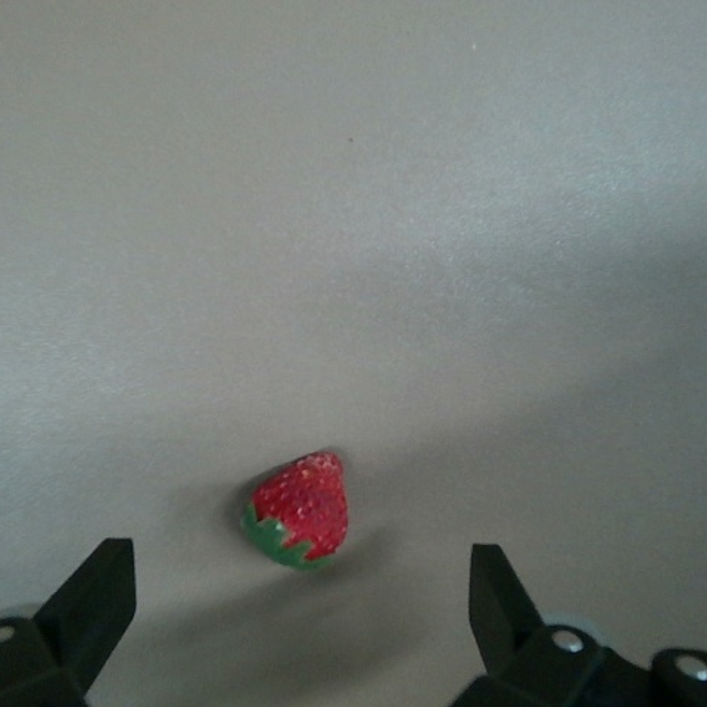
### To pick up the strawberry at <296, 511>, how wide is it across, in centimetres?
Something like 3.1 centimetres.

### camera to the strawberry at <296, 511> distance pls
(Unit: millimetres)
170 millimetres or so.

